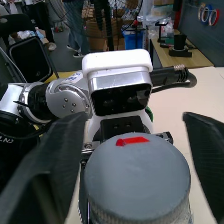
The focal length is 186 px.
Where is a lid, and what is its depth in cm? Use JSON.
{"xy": [137, 178], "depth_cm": 7.6}
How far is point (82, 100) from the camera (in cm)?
23.0
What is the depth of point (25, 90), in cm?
28.5
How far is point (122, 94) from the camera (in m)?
0.127
